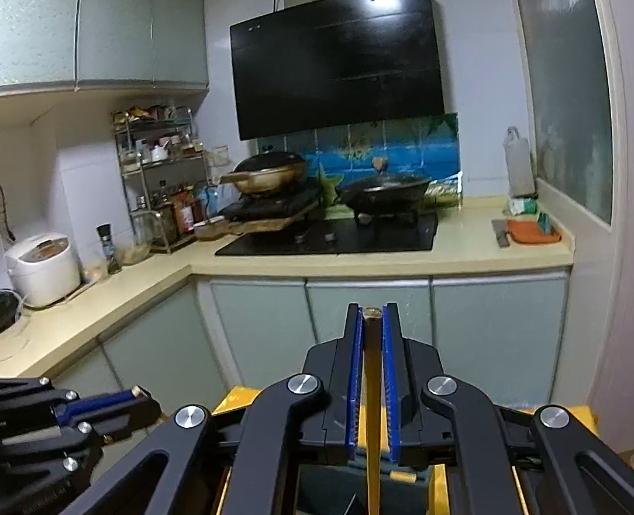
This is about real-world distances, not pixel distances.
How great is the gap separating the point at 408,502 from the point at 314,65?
135.8 cm

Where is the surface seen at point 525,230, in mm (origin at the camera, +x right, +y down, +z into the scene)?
(587, -69, 897)

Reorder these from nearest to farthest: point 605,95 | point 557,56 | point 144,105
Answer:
point 605,95 → point 557,56 → point 144,105

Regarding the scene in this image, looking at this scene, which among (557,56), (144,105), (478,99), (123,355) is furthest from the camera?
(144,105)

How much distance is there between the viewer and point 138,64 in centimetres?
114.3

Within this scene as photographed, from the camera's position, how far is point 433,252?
3.117 feet

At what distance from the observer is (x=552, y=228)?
86.9cm

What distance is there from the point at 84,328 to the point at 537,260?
3.898 feet

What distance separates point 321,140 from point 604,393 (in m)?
1.353

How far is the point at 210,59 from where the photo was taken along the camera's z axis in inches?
59.31

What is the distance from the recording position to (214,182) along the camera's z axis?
5.542 feet

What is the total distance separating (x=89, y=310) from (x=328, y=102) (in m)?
1.092

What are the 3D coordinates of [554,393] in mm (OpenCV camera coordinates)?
(721, 450, 893)

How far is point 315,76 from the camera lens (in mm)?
1247

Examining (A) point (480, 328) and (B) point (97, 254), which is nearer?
(A) point (480, 328)

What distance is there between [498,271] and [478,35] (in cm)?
93.4

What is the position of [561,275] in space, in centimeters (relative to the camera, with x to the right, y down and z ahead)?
(63.2, 5.8, 78.6)

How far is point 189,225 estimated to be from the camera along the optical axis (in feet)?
4.891

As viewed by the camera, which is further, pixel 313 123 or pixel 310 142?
pixel 310 142

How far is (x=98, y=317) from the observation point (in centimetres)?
85.1

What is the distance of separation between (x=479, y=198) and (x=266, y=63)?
102.3 cm

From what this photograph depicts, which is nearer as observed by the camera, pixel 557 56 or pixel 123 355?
pixel 557 56

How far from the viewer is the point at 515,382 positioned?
94.4 centimetres
